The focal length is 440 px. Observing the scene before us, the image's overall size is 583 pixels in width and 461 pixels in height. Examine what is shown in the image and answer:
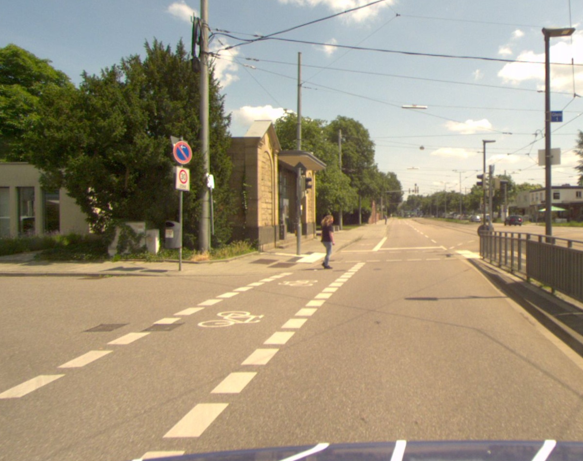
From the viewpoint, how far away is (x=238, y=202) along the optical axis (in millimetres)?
18024

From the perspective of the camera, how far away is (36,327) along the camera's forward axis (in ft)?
24.9

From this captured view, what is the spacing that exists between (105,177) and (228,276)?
515 centimetres

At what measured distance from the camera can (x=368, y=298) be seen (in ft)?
27.7

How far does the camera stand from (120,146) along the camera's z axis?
51.3ft

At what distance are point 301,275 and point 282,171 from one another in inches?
399

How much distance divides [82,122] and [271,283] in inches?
304

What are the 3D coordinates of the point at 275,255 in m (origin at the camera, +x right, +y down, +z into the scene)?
(-0.38, 0.97, 18.08)

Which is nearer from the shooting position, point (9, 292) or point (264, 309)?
point (264, 309)

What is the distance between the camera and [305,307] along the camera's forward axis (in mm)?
7883

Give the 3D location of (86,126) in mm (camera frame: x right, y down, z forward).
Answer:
(-5547, -3008, 14500)

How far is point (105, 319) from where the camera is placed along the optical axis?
7784 millimetres

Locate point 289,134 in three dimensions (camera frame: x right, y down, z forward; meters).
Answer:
(0.27, -7.21, 33.97)

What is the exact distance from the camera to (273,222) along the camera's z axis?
65.6ft

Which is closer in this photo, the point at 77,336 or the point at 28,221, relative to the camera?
the point at 77,336

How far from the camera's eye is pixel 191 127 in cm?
1507

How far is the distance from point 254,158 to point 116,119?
16.8 feet

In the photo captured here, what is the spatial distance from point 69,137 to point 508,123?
691 inches

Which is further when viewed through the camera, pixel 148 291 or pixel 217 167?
pixel 217 167

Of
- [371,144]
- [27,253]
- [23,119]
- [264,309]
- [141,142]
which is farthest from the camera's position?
[371,144]

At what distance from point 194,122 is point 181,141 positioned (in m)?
0.75

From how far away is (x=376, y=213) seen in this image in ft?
254

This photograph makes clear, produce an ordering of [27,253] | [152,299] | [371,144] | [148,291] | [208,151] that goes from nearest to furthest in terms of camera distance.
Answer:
[152,299]
[148,291]
[208,151]
[27,253]
[371,144]
